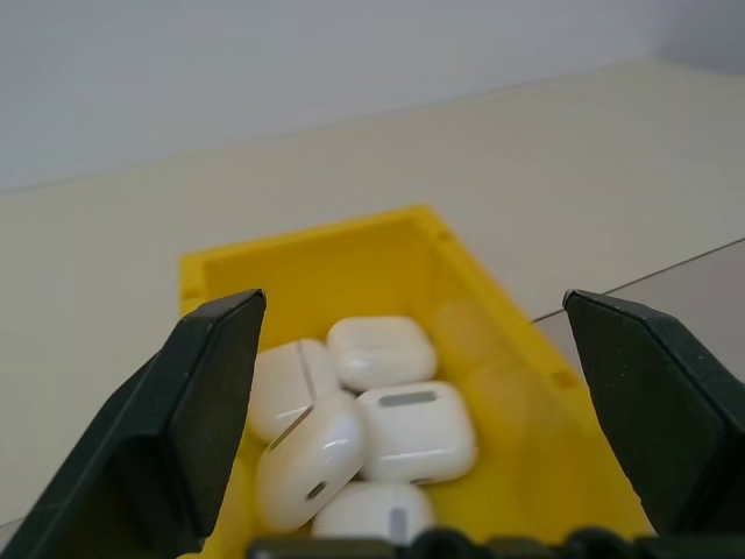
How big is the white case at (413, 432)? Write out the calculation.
Actual size ≈ 4.3 cm
Edge pixels: (366, 437), (473, 428)
Size in the image = √((473 - 366)² + (437 - 428)²) = 107 px
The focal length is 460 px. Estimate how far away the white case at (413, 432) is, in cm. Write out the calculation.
Distance from the camera = focal length × actual size / size in the image = 460 × 4.3 / 107 = 18.5 cm
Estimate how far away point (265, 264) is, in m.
0.216
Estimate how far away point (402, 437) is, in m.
0.184
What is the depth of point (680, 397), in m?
0.066
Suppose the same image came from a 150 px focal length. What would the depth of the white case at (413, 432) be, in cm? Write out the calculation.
Distance from the camera = focal length × actual size / size in the image = 150 × 4.3 / 107 = 6.0 cm
